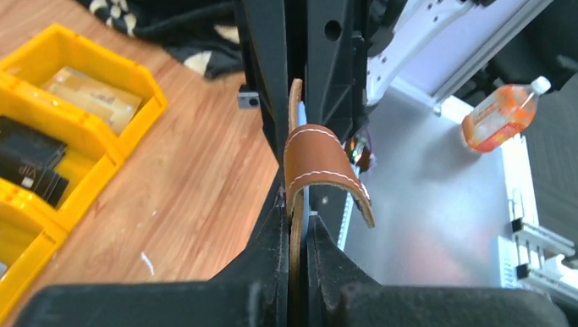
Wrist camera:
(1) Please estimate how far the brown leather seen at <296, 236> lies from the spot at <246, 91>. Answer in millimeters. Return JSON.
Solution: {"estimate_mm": 135}
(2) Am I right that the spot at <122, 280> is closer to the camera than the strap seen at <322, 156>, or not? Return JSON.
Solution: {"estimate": false}
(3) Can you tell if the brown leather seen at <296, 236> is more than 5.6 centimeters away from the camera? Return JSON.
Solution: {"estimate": true}
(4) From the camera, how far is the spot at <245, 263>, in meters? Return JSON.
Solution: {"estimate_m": 0.090}
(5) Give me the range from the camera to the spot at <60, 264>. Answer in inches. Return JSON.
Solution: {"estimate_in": 17.4}
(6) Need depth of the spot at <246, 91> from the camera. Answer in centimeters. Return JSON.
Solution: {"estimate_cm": 22.5}
